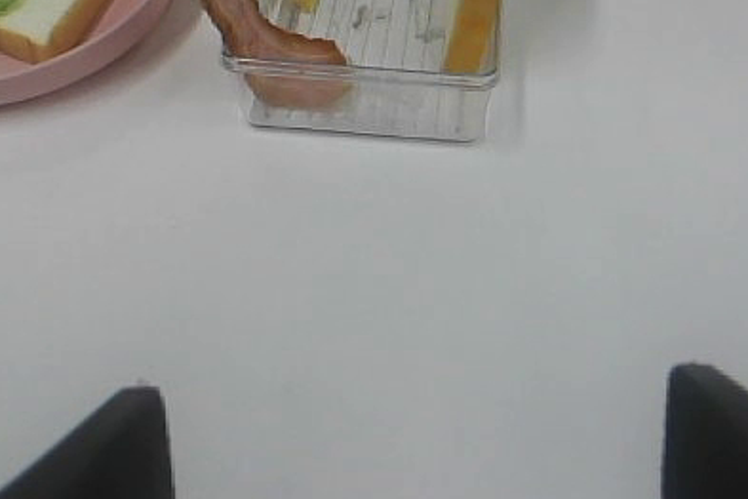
By how much should the gripper move forward to bring its tips level with the bread slice at x=54, y=18? Report lengths in mm.

I'd say 396 millimetres.

how far left-right is the bread slice at x=54, y=18 relative to the hand
Report lengths in mm.

It's 172 millimetres left.

